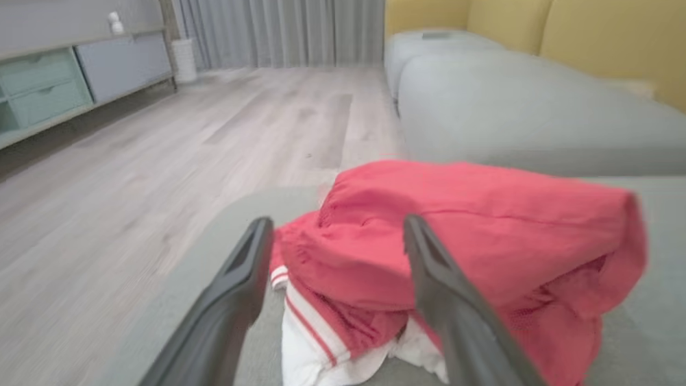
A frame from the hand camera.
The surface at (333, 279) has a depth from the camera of 0.21 m.
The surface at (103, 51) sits 1.94 m from the camera.
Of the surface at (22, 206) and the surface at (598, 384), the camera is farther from the surface at (22, 206).
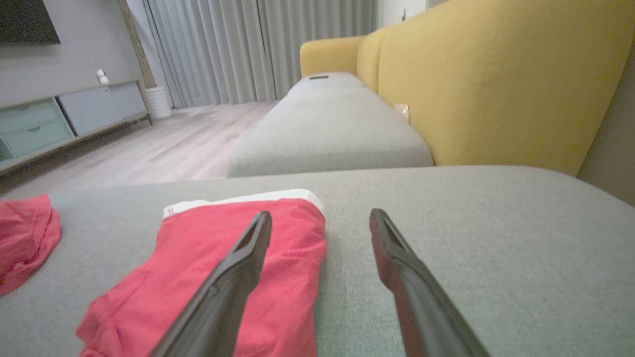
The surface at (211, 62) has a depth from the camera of 3.43 m.
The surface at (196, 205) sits 0.24 m from the camera.
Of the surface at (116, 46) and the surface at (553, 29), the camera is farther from the surface at (116, 46).
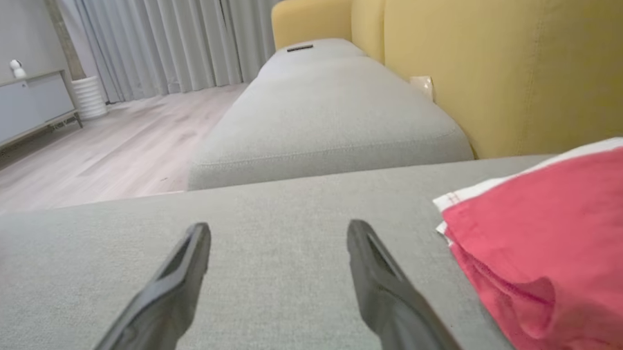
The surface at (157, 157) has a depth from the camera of 1.79 m.
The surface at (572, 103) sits 0.54 m from the camera.
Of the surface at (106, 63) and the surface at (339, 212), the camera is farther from the surface at (106, 63).
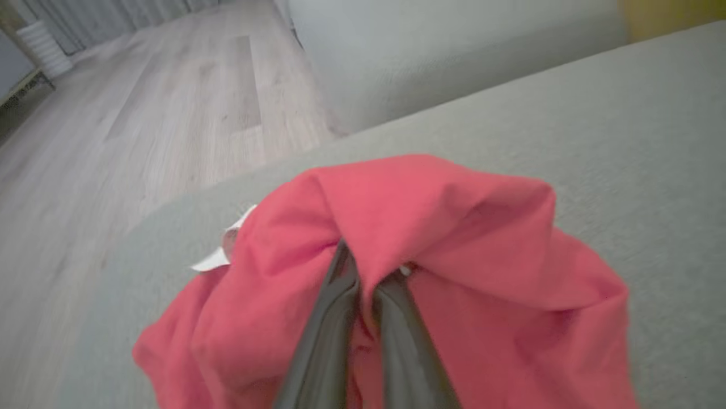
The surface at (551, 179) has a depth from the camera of 0.20 m.
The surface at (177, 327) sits 0.14 m from the camera.
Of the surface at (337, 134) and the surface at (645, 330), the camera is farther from the surface at (337, 134).
